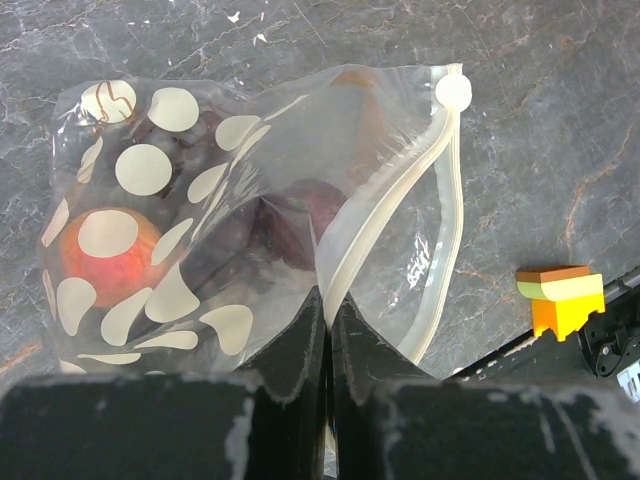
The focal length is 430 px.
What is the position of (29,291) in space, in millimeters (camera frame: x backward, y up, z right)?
(-290, -34, -192)

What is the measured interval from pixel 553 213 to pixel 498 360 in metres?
0.16

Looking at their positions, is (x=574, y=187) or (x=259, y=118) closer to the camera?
(x=259, y=118)

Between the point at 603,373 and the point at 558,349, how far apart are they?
0.203 ft

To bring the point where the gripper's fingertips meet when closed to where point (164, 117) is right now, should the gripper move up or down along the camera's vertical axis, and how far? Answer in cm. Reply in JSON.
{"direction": "up", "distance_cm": 10.4}

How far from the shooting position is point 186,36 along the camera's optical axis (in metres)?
0.33

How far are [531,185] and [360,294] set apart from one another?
0.723 ft

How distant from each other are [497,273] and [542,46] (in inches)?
9.70

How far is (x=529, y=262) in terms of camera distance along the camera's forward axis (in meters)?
0.43

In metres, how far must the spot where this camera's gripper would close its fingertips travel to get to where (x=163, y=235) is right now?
0.18

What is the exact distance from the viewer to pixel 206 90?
1.082 ft

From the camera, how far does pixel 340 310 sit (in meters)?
0.12

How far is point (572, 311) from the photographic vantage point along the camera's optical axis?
15.85 inches

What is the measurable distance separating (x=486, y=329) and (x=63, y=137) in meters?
0.38

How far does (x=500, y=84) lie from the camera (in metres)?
0.42

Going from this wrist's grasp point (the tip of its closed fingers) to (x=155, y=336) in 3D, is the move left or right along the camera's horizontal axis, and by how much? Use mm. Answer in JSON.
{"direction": "left", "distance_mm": 113}

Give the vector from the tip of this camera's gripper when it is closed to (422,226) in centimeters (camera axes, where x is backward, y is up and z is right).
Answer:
(-23.6, 3.1, 8.9)

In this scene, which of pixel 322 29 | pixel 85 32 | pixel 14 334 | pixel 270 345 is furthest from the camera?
pixel 322 29

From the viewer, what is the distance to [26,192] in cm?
29.2

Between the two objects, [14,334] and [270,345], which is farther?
[14,334]

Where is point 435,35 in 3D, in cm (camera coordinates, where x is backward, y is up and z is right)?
(-40.1, 19.2, 10.9)

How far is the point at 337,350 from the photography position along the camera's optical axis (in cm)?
9.1

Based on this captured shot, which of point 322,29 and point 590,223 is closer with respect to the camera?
point 322,29

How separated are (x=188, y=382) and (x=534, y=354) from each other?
18.19 inches

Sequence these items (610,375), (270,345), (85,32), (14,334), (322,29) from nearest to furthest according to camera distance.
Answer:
(270,345) → (14,334) → (85,32) → (322,29) → (610,375)

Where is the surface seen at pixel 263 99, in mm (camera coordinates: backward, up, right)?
(-340, 110, -44)

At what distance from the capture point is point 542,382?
426 millimetres
